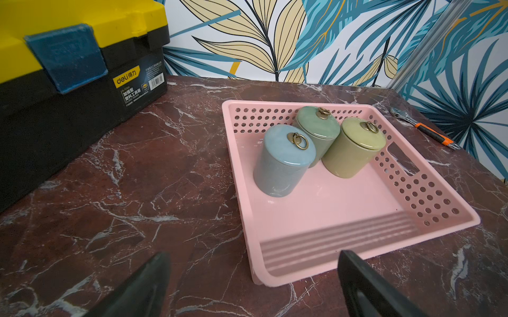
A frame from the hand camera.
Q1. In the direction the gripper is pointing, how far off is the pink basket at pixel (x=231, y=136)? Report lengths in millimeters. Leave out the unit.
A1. 178

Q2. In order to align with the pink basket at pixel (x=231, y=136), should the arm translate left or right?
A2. left

